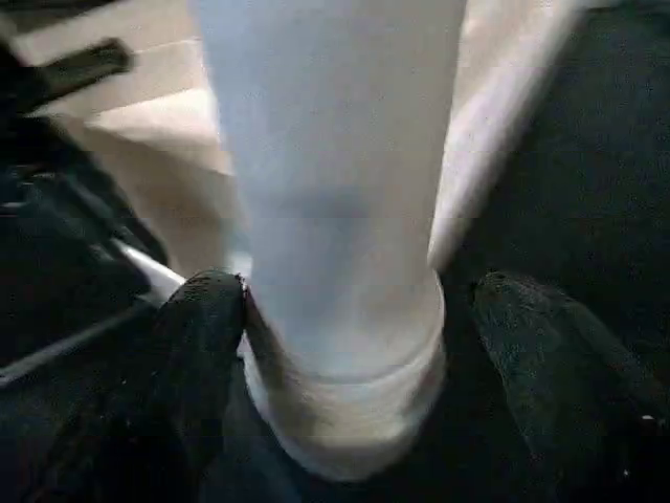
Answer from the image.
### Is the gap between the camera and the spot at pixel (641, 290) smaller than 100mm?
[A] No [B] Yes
[A]

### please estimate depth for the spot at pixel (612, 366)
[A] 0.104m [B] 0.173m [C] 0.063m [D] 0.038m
[C]

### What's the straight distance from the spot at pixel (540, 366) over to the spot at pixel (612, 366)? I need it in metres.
0.013m

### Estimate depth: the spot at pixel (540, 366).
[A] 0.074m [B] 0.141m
[A]

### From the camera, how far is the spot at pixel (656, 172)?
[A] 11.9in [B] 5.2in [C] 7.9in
[C]

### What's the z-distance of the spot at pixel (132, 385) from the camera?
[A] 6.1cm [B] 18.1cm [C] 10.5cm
[A]

